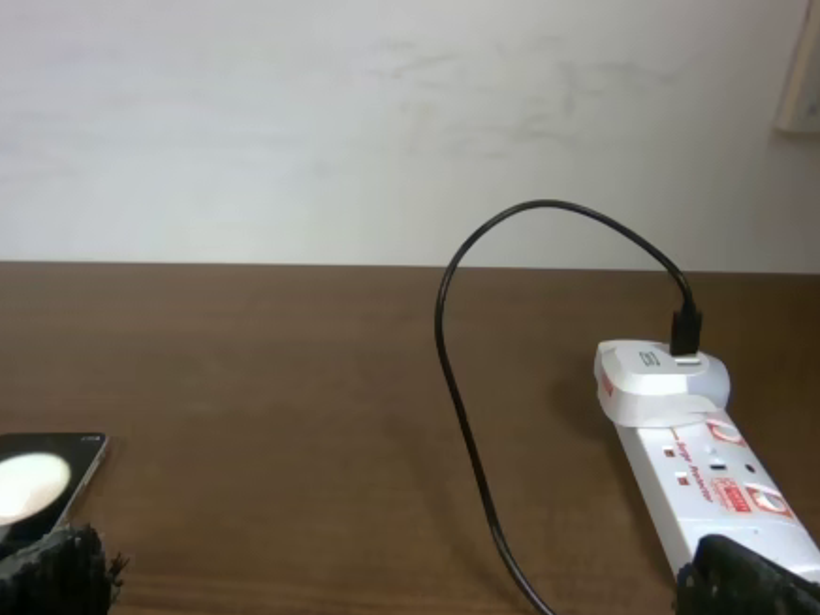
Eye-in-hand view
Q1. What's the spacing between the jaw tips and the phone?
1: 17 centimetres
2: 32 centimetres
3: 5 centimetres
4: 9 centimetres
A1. 2

